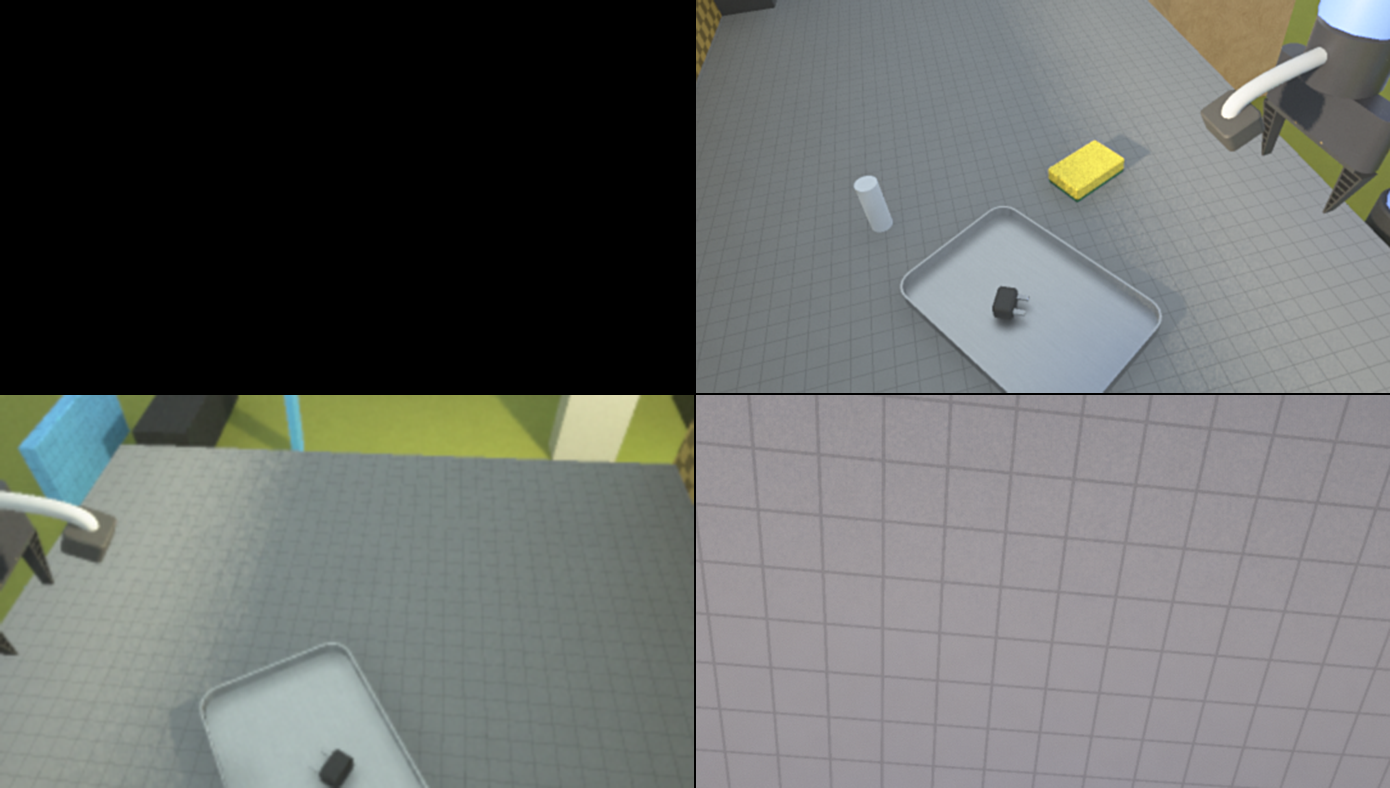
Let me know the depth of the spot at (1081, 413). In centimeters, please. A rough figure will do. Digits only.
28
How far is the spot at (1199, 613) from me, looking through this camera (centimeters)? A rough figure will do. Digits only.
32
Would the spot at (936, 462) be more than 20 cm from the camera in this shot?
yes
What's the as-the-crow-flies distance from the spot at (936, 462) to the spot at (832, 668) (centimeters)? A rough figure will do. Digits only.
11
